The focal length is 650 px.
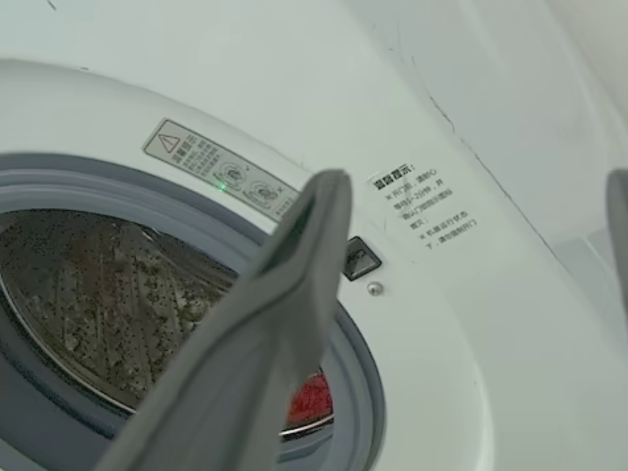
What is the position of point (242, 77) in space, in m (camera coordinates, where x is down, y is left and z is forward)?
(-0.071, 0.032, 0.300)

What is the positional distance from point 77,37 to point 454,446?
1.070 ft

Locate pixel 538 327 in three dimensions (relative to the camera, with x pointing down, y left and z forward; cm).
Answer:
(5.0, -11.8, 33.8)

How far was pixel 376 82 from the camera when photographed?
0.924 ft

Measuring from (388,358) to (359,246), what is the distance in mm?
85

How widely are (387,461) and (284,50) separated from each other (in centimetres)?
30.5

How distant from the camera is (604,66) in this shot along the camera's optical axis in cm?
84.1

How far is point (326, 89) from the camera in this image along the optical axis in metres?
0.291

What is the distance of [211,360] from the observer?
0.082 m

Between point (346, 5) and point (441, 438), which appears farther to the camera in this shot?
point (441, 438)

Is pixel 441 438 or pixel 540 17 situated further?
pixel 540 17

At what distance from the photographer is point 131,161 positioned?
373 mm

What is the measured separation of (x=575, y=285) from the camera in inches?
12.52

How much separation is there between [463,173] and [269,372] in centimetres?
23.0

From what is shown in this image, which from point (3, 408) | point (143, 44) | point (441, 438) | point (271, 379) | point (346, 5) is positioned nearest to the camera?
point (271, 379)

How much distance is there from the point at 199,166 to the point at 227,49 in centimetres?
8.4

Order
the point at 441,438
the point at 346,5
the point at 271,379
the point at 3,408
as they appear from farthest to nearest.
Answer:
the point at 3,408, the point at 441,438, the point at 346,5, the point at 271,379

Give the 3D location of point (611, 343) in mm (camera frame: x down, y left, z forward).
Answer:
(59, -156, 331)

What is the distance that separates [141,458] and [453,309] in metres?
0.285

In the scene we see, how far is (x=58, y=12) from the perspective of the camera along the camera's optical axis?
0.309 m

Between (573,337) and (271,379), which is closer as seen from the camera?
(271,379)

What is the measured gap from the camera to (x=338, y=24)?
0.889 ft

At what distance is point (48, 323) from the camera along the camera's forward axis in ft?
2.167
